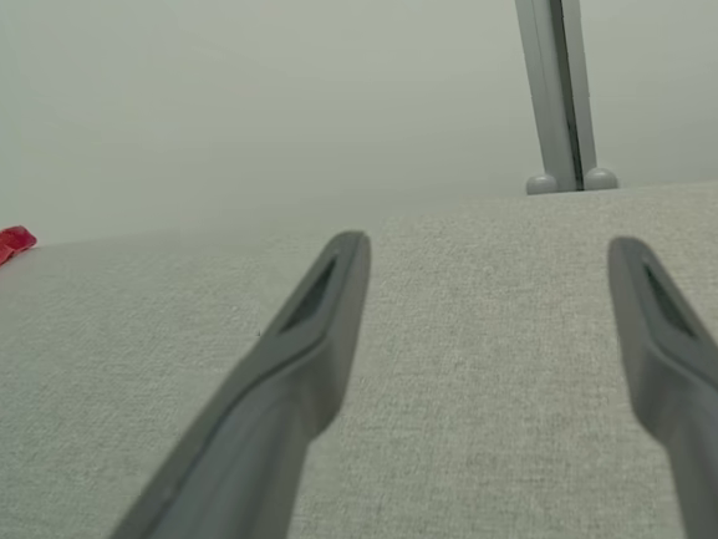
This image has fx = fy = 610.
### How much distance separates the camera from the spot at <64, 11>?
828 mm from the camera.

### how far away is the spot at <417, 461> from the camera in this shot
Its depth is about 248 mm.

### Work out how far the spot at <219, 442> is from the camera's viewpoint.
Roughly 75 mm from the viewpoint.

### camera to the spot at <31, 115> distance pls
Close to 948 mm.

